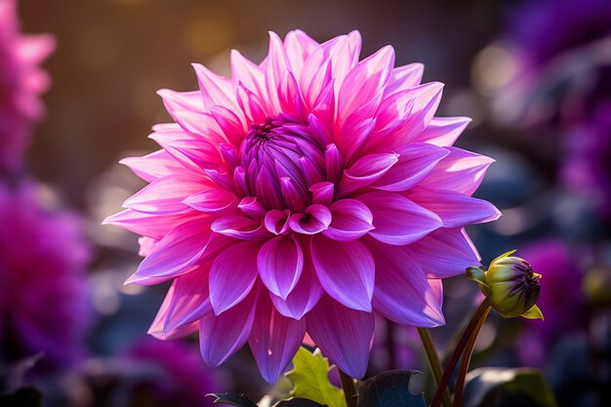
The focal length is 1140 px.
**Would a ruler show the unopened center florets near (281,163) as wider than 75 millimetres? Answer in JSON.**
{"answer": false}

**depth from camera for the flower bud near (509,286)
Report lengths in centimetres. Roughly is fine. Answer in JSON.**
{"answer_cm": 38}

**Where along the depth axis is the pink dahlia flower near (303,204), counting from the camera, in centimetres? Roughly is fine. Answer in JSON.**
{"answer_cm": 41}

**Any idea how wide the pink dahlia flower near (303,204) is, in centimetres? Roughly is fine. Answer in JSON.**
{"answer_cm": 13}

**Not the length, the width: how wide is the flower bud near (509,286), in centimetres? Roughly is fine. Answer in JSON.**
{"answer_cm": 2}

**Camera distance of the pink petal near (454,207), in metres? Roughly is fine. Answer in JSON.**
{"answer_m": 0.39}

